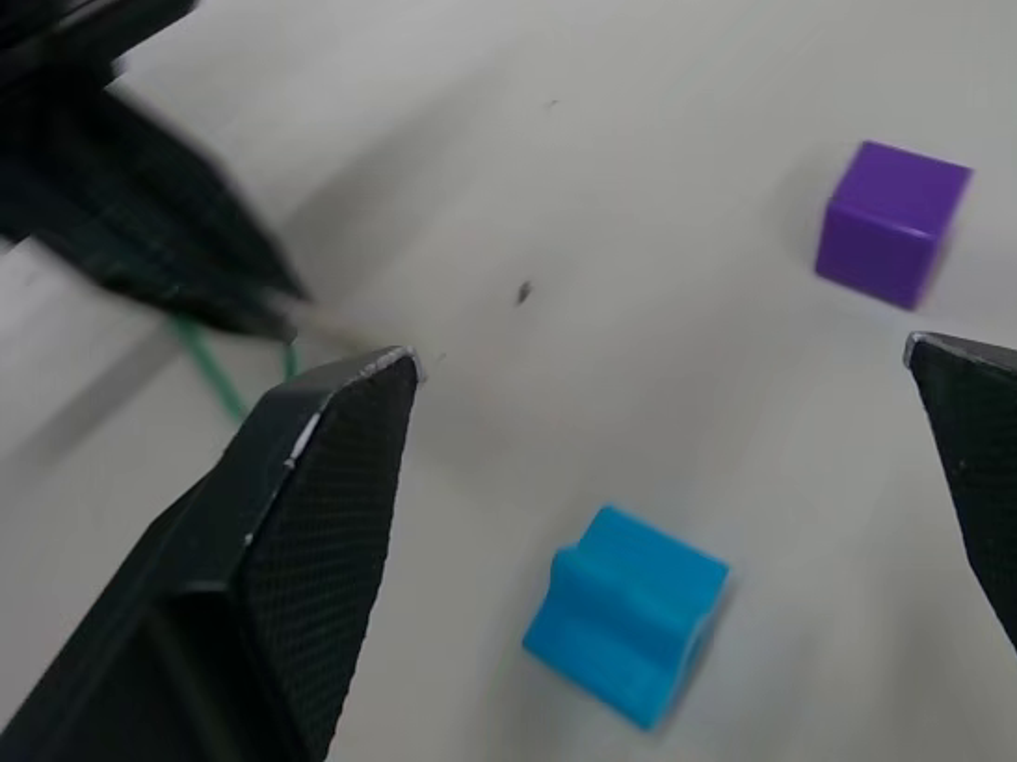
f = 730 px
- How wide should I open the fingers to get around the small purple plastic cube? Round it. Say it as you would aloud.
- One inch.
